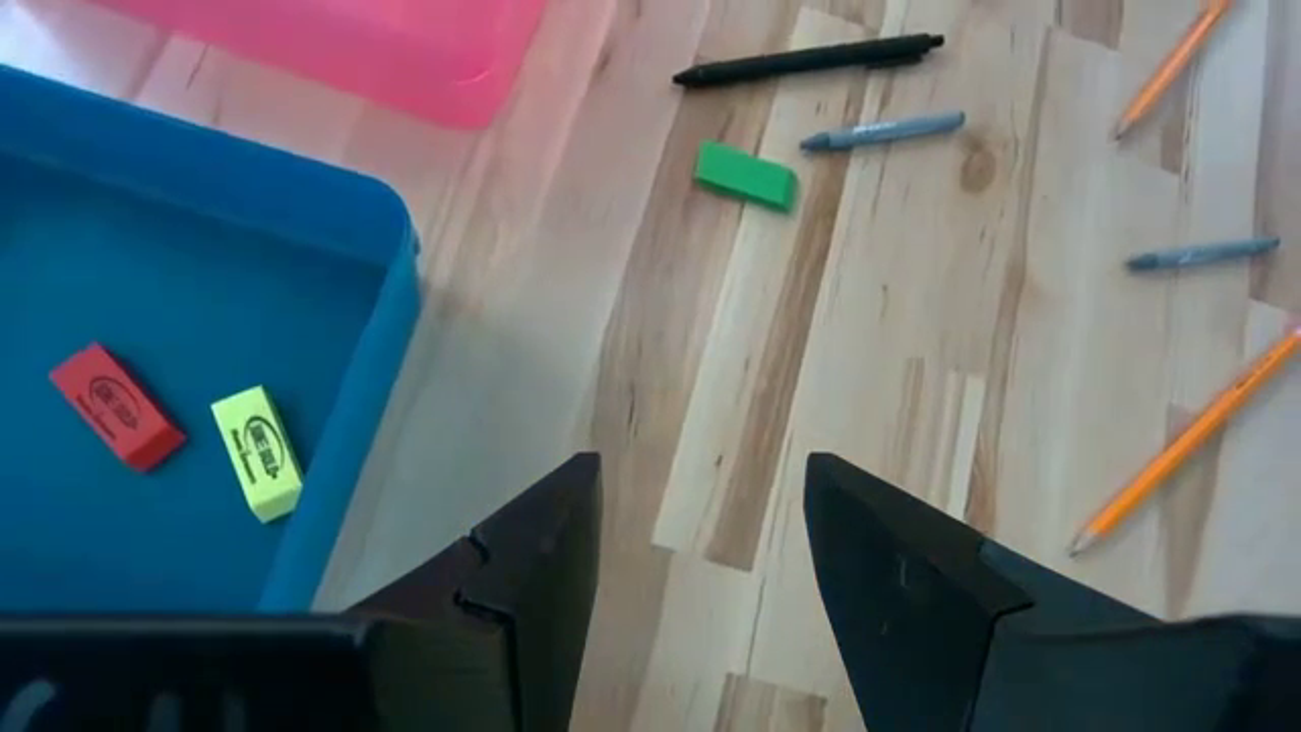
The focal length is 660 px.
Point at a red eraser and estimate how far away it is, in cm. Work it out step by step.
Pixel: (114, 403)
Edges: (72, 357), (166, 461)
Apparent span = sqrt((166 - 72)**2 + (461 - 357)**2) = 140 px
Real span ~ 5.3 cm
Depth = focal length * real span / apparent span = 660 * 5.3 / 140 = 25.0 cm
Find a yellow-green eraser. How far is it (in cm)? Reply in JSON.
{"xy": [257, 448], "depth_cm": 25.0}
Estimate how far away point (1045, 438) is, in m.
0.306
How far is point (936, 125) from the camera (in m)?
0.327
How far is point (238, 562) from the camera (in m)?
0.249
